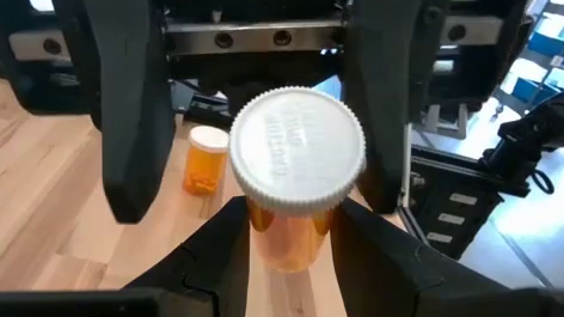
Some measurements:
Pick the farther one: the point at column 549, row 6 or the point at column 446, row 270.
(A) the point at column 549, row 6
(B) the point at column 446, row 270
A
Say the depth of the white cap near column 298, row 148.
(A) 33 millimeters
(B) 70 millimeters
B
What's the camera's distance to the point at column 307, row 276?
(A) 366 millimeters
(B) 175 millimeters
A
Which one is more in the foreground, the point at column 338, row 262 or the point at column 69, row 229?
(A) the point at column 338, row 262
(B) the point at column 69, row 229
A
Please verify whether the lens is less than 1000 millimeters from the point at column 492, row 264.
(A) Yes
(B) No
B
Between the point at column 492, row 264 and the white cap near column 298, row 148, what's the distance?
(A) 3581 millimeters
(B) 2333 millimeters
B
